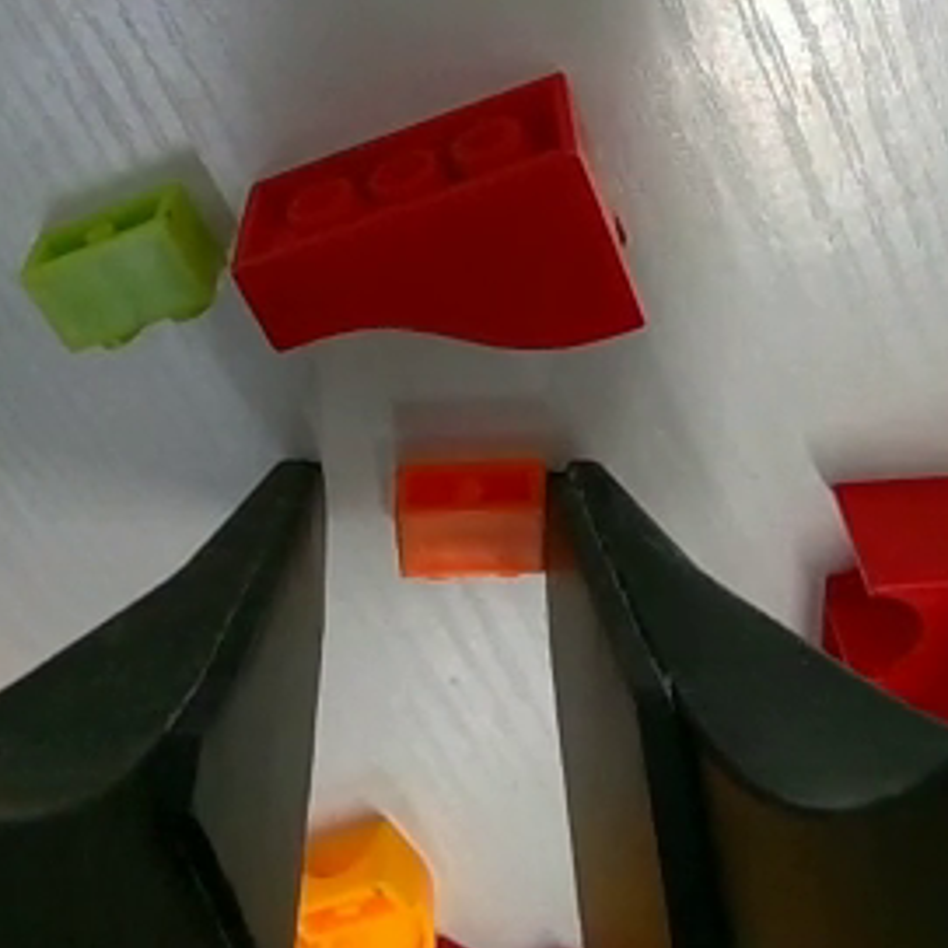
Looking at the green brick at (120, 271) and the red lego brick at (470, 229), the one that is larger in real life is the red lego brick.
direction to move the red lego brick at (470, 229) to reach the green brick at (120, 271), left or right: left
